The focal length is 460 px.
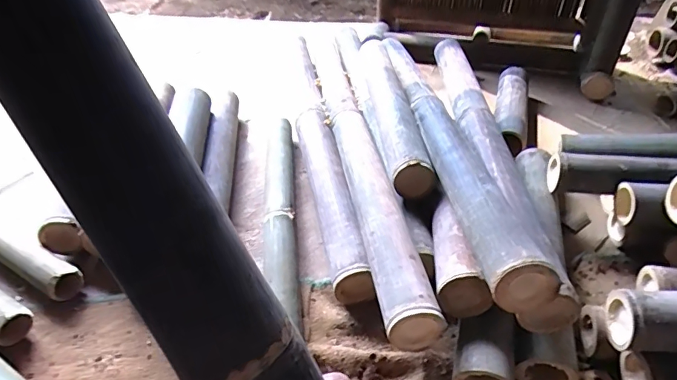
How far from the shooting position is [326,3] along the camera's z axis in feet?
7.76

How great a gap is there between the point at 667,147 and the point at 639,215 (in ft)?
0.69

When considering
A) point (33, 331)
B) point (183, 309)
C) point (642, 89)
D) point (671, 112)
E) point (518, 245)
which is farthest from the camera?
point (642, 89)

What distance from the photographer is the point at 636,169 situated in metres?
0.77

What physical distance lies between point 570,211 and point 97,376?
0.84m

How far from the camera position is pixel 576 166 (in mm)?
783

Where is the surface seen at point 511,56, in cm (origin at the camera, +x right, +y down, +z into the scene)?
(54.7, -42.3, 146.3)

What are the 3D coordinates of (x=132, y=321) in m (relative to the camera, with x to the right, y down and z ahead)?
(-0.321, 0.204, 0.719)

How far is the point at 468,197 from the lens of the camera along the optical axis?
0.64 m

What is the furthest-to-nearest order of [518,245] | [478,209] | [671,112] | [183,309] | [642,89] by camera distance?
[642,89]
[671,112]
[478,209]
[518,245]
[183,309]

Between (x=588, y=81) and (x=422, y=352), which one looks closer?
(x=422, y=352)

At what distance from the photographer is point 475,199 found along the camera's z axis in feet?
2.06

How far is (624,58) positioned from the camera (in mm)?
1401

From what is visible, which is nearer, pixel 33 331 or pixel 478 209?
pixel 478 209

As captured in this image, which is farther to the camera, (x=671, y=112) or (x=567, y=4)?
(x=567, y=4)

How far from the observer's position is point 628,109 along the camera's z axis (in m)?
1.20

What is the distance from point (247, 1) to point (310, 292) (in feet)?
6.00

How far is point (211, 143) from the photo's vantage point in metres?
0.93

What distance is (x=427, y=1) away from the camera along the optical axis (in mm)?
1444

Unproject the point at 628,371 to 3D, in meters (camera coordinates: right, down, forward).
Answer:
(0.379, 0.238, 0.605)

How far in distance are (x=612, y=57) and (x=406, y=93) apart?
1.843 feet

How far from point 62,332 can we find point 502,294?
637 millimetres

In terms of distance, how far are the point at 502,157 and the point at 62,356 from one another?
29.59 inches
